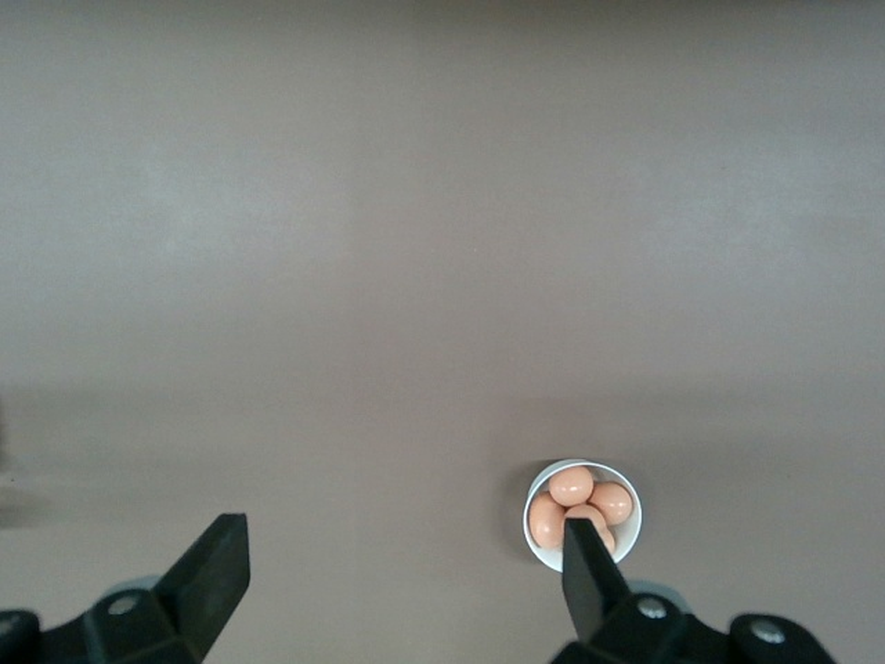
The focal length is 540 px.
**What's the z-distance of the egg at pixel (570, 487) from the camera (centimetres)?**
about 51.6cm

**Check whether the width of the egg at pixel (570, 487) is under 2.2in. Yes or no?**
yes

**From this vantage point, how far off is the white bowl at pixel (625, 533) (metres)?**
about 0.529m

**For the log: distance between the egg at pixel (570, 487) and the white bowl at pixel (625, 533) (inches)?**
about 3.1in

